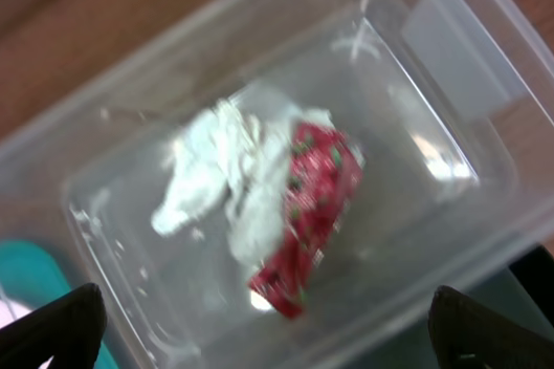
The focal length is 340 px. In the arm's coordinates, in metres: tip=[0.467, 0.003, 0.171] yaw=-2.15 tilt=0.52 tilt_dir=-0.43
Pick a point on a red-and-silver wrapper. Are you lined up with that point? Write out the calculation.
Red-and-silver wrapper: pixel (311, 211)
Where the gripper would land: (283, 247)
Offset right in the picture ≈ 0.018 m
Offset up in the picture ≈ 0.025 m
Picture right, in the arm's axes = (cos(yaw), sin(yaw)) = (cos(-2.15), sin(-2.15)) = (-0.547, -0.837)
Picture up, in the arm's axes = (-sin(yaw), cos(yaw)) = (0.837, -0.547)
Move = offset right × picture right + offset up × picture up = 0.018 × (-0.547, -0.837) + 0.025 × (0.837, -0.547) = (0.011, -0.029) m
Goal = tip + move = (0.467, 0.003) + (0.011, -0.029) = (0.478, -0.026) m
Length of the move = √(0.011² + (-0.029)²) = 0.031 m
Lined up (within 0.02 m)? 0.031 ≥ 0.02, so no
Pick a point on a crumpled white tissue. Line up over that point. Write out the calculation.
Crumpled white tissue: pixel (212, 164)
Where the gripper would land: (283, 247)
Offset right in the picture ≈ -0.051 m
Offset up in the picture ≈ 0.058 m
Picture right, in the arm's axes = (cos(yaw), sin(yaw)) = (cos(-2.15), sin(-2.15)) = (-0.547, -0.837)
Picture up, in the arm's axes = (-sin(yaw), cos(yaw)) = (0.837, -0.547)
Move = offset right × picture right + offset up × picture up = -0.051 × (-0.547, -0.837) + 0.058 × (0.837, -0.547) = (0.076, 0.011) m
Goal = tip + move = (0.467, 0.003) + (0.076, 0.011) = (0.543, 0.014) m
Length of the move = √(0.076² + 0.011²) = 0.077 m
Lined up before moving (within 0.02 m)? 0.077 ≥ 0.02, so no
